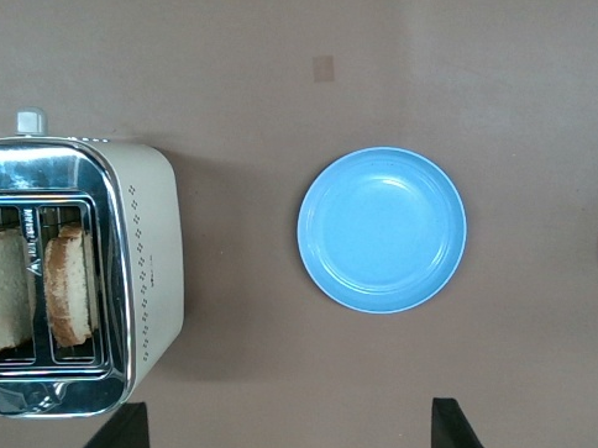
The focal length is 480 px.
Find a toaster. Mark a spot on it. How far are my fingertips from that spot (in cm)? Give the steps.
Where the fingertips would meet: pixel (293, 410), depth ≈ 16.4 cm
Toaster: pixel (36, 182), depth ≈ 39.2 cm
Ahead = object depth − fingertip depth = 39.2 − 16.4 = 22.8 cm
Right of the fingertips ≈ -22.7 cm
Down from the fingertips ≈ -10.2 cm
Straight-line distance = √(ahead² + right² + down²) = √(22.8² + (-22.7)² + (-10.2)²) = 33.8 cm
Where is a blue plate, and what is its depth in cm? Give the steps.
Pixel: (382, 219)
Edge pixels: (298, 230), (466, 230)
Apparent span = 466 − 298 = 168 px
Actual span ≈ 19.9 cm
Depth = focal length × actual span ÷ apparent span = 480 × 19.9 ÷ 168 = 56.9 cm
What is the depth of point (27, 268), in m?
0.405
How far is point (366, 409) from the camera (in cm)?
62.2
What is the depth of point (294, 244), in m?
0.589
